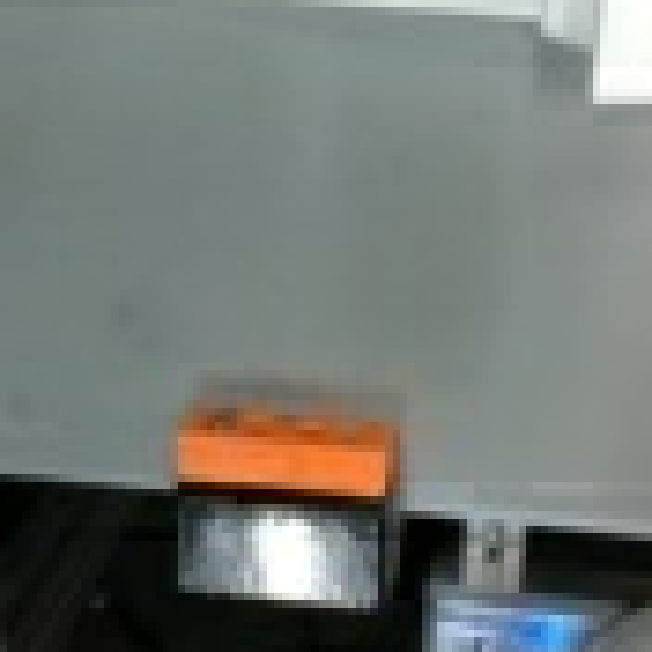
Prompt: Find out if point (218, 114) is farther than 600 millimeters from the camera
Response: No

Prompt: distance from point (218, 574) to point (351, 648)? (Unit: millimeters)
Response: The distance of point (218, 574) from point (351, 648) is about 1058 millimeters.

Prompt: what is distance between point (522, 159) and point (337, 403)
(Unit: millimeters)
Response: A string stretched from point (522, 159) to point (337, 403) would measure 82 millimeters.

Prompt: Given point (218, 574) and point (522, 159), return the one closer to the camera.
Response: Looking at point (218, 574) and point (522, 159), what sits nearer the lens is point (522, 159).

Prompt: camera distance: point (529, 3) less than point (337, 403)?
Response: Yes

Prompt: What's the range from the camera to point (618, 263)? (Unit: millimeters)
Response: Seen from the camera, point (618, 263) lies at a depth of 274 millimeters.

